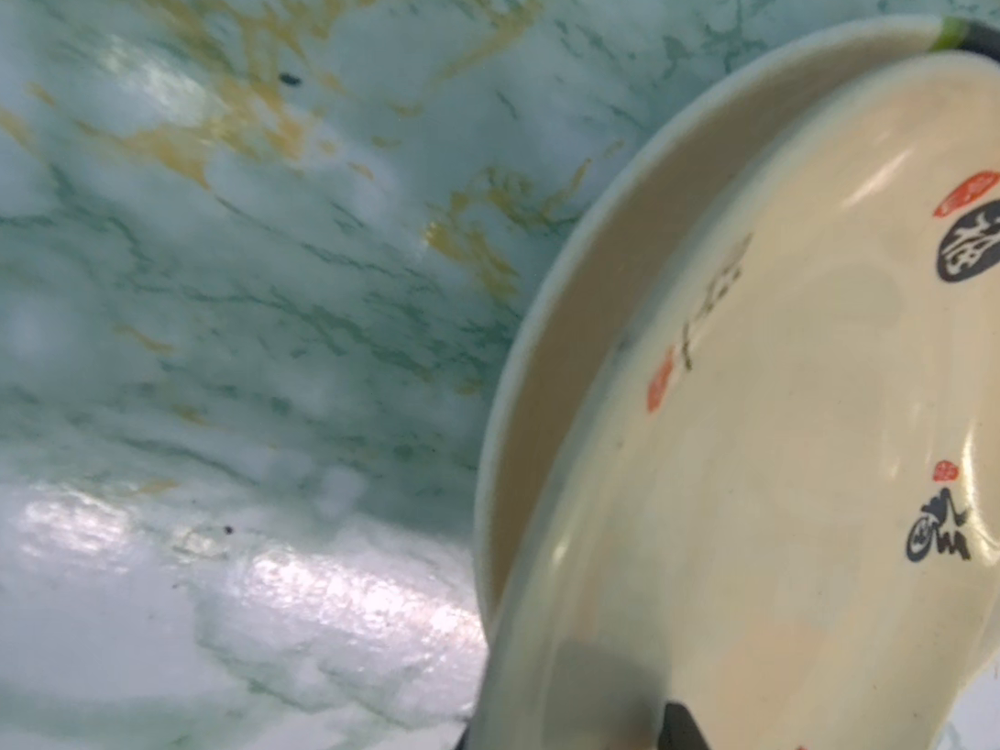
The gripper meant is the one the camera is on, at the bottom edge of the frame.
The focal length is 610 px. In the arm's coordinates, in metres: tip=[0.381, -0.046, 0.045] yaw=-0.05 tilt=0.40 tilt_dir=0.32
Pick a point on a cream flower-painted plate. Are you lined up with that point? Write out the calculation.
Cream flower-painted plate: pixel (824, 466)
Spot straight below the gripper: (510, 606)
Offset right in the picture ~ 0.060 m
Offset up in the picture ~ 0.026 m
Picture right, in the arm's axes = (cos(yaw), sin(yaw)) = (cos(-0.05), sin(-0.05)) = (0.999, -0.050)
Picture up, in the arm's axes = (-sin(yaw), cos(yaw)) = (0.050, 0.999)
Move = offset right * picture right + offset up * picture up = 0.060 * (0.999, -0.050) + 0.026 * (0.050, 0.999) = (0.061, 0.023) m
New position = tip + move = (0.381, -0.046) + (0.061, 0.023) = (0.442, -0.023) m
Distance to move = sqrt(0.061**2 + 0.023**2) = 0.065 m
Lined up (within 0.02 m)? 0.065 >= 0.02, so no
